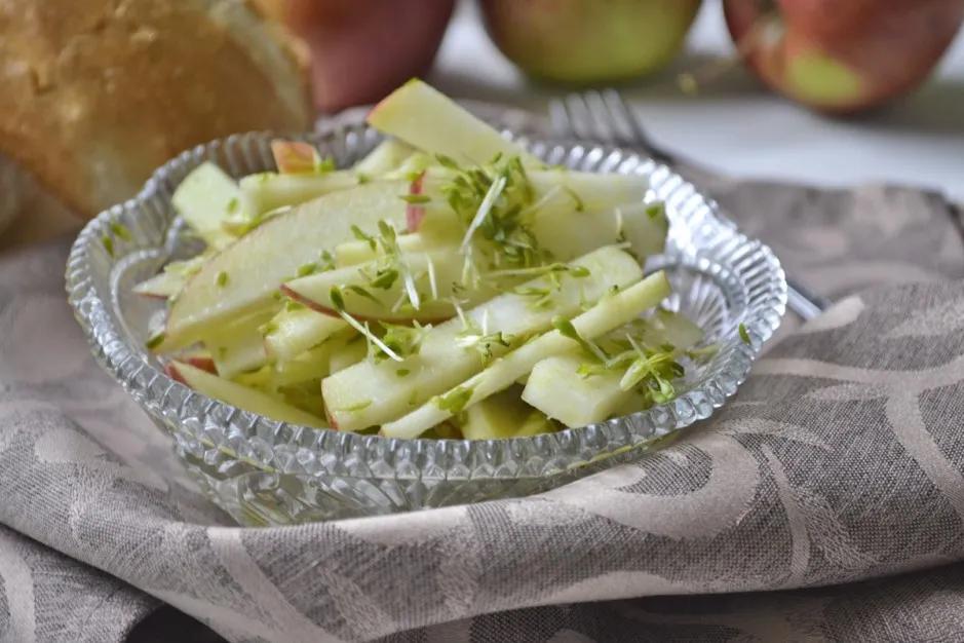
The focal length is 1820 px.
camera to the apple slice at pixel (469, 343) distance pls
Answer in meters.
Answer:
It's about 0.355 m away.
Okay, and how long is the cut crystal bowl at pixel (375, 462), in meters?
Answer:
Looks like 0.135 m.
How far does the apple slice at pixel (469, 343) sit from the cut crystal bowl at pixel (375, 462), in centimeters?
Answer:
roughly 3.3 cm
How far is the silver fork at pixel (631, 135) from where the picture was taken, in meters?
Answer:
The depth is 0.567 m.
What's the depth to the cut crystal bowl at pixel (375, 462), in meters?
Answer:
Approximately 0.337 m.
